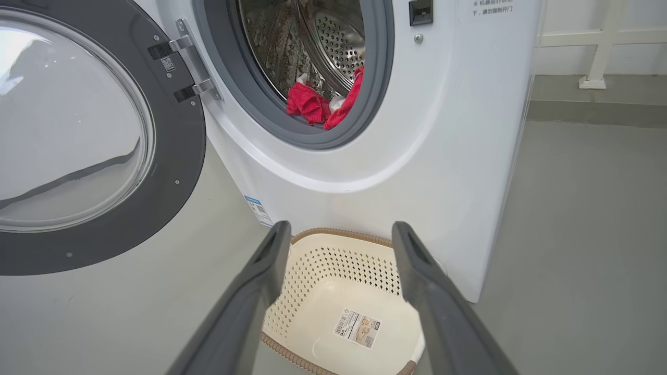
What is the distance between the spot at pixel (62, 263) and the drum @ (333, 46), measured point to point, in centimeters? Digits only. 65.0
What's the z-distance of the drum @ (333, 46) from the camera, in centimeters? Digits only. 58.7
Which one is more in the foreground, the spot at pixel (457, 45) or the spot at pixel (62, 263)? spot at pixel (457, 45)
